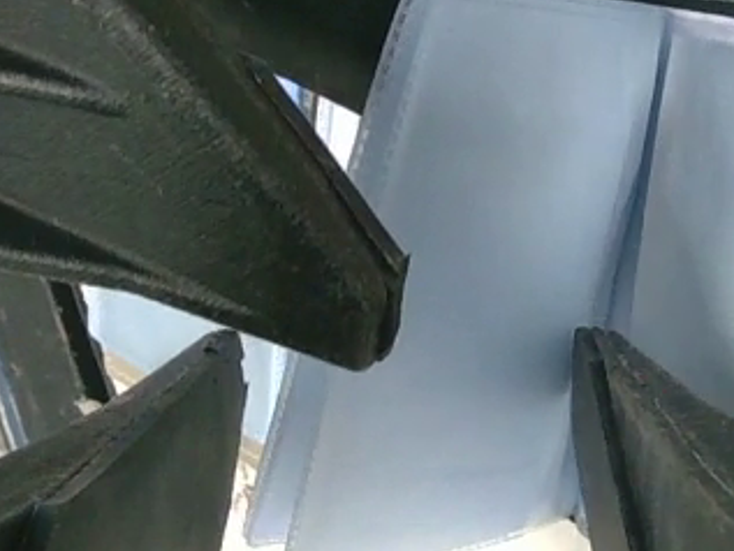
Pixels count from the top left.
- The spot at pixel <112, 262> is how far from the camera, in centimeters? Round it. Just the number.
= 10
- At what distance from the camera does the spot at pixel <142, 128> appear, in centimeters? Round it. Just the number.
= 9
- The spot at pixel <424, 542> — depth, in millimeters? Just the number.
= 149
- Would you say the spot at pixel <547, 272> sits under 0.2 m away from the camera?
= Yes.
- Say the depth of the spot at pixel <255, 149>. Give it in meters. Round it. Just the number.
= 0.09
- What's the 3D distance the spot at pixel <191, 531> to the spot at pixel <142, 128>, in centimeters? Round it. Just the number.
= 5
